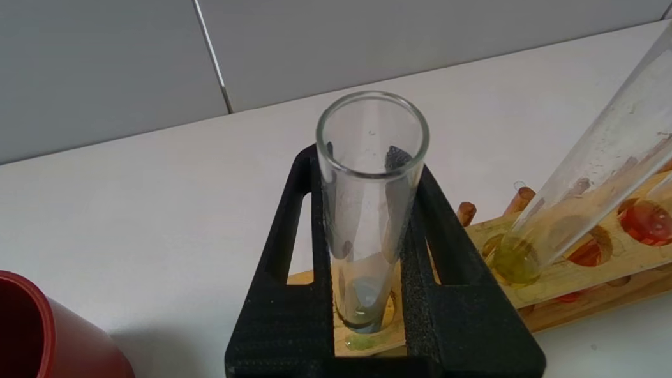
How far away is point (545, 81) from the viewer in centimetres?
35.0

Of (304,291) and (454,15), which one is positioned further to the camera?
(454,15)

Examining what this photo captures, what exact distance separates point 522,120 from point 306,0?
0.624ft

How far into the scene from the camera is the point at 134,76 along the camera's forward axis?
284mm

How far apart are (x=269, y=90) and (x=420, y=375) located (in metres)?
0.29

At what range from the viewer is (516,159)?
305 mm

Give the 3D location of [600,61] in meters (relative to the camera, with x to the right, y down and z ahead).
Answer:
(0.231, -0.111, 0.361)

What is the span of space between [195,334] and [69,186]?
161 mm

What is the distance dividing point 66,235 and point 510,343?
0.30m

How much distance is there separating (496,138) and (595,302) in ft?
0.44

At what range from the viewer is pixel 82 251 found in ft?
0.89

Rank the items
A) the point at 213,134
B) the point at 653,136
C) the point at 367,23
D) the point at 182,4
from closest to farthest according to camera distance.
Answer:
the point at 653,136, the point at 182,4, the point at 367,23, the point at 213,134

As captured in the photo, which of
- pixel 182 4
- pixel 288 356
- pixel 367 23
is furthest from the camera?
pixel 367 23

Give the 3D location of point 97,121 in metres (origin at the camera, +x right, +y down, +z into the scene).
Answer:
(-0.184, -0.052, 0.308)

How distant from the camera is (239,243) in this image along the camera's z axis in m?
0.27

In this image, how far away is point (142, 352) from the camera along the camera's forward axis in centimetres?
23.4

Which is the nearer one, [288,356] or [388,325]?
[288,356]

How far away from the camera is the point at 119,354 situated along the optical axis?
0.704 ft

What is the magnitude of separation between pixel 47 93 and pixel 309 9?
19.2 centimetres

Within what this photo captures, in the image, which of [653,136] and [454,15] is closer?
[653,136]

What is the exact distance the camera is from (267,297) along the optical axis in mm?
80

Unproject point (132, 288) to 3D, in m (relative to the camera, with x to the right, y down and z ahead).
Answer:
(-0.128, 0.063, 0.256)

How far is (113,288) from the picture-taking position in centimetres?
25.6
